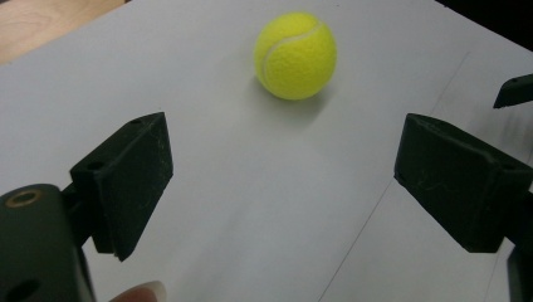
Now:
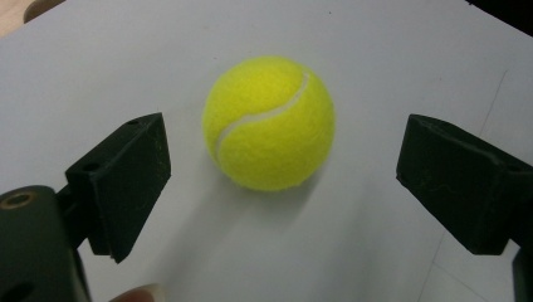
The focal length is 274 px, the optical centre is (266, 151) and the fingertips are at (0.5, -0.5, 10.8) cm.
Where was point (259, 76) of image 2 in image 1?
[292, 18]
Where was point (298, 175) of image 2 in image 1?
[313, 82]
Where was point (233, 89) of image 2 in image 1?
[276, 26]
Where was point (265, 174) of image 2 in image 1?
[293, 76]
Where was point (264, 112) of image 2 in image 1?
[295, 36]
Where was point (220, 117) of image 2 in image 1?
[268, 41]
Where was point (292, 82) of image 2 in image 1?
[311, 22]
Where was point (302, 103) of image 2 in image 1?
[317, 33]
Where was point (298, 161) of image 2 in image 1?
[313, 68]
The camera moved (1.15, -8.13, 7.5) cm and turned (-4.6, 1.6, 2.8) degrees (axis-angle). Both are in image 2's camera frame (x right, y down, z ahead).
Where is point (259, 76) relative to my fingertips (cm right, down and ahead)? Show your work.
Same point in image 1: (292, 18)
Lens distortion: small
Without the rotation = (292, 18) rotated by (4.6, -1.6, -2.8) degrees = (278, -11)
Shift in y = -11 - 76 = -87 px
Pixels from centre = -11 - 151 = -162 px
Depth = (focal length · move down - pixels from centre · move ahead) / shift = (274 · (-8.13) - (-162) · 7.5) / (-87) = (-2227.62 - (-1215)) / (-87) = -1012.62 / (-87) = 11.6 cm
Right of the camera = (x - centre x) · depth / focal length = (259 - 266) · 11.6 / 274 = -0.3 cm
Down from the camera = (y - centre y) · depth / focal length = (76 - 151) · 11.6 / 274 = -3.2 cm
Offset = (right, down, depth) - fingertips = (-0.3, -3.2, 11.6) - (0.5, -0.5, 10.8) = (-0.8, -2.7, 0.8) cm
Between the fingers? no
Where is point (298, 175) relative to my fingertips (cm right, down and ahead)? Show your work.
Same point in image 1: (313, 82)
Lens distortion: small
Without the rotation = (313, 82) rotated by (4.6, -1.6, -2.8) degrees = (302, 56)
Shift in y = 56 - 175 = -119 px
Pixels from centre = 56 - 151 = -95 px
Depth = (focal length · move down - pixels from centre · move ahead) / shift = (274 · (-8.13) - (-95) · 7.5) / (-119) = (-2227.62 - (-712.5)) / (-119) = -1515.12 / (-119) = 12.7 cm
Right of the camera = (x - centre x) · depth / focal length = (298 - 266) · 12.7 / 274 = 1.5 cm
Down from the camera = (y - centre y) · depth / focal length = (175 - 151) · 12.7 / 274 = 1.1 cm
Offset = (right, down, depth) - fingertips = (1.5, 1.1, 12.7) - (0.5, -0.5, 10.8) = (1.0, 1.6, 1.9) cm
Between the fingers? no
